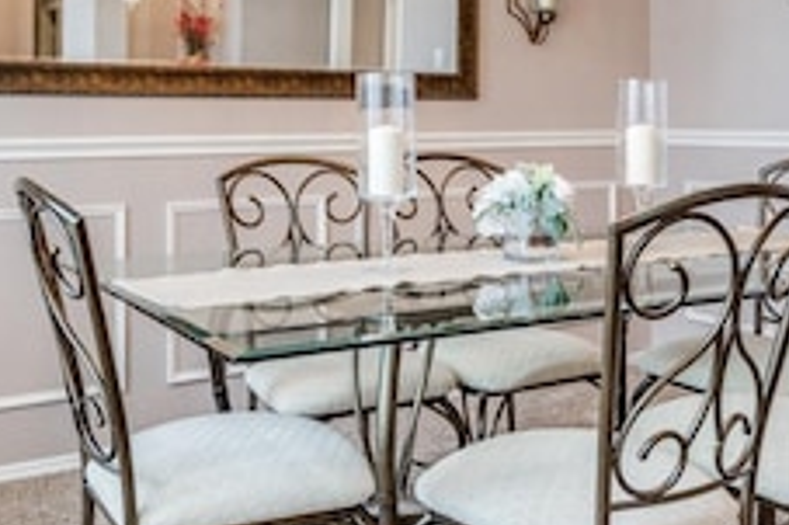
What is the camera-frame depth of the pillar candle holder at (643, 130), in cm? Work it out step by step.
Opposite edges: (642, 77), (642, 195)
Real size parallel to the image plane ≈ 26.7 cm
Size in the image = 195 − 77 = 118 px
Focal length ≈ 1060 px
Distance = focal length × real size ÷ size in the image = 1060 × 26.7 ÷ 118 = 239.8 cm
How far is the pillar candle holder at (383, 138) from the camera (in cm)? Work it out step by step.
Opposite edges: (386, 70), (386, 207)
Real size parallel to the image plane ≈ 27.7 cm
Size in the image = 207 − 70 = 137 px
Distance = focal length × real size ÷ size in the image = 1060 × 27.7 ÷ 137 = 214.3 cm
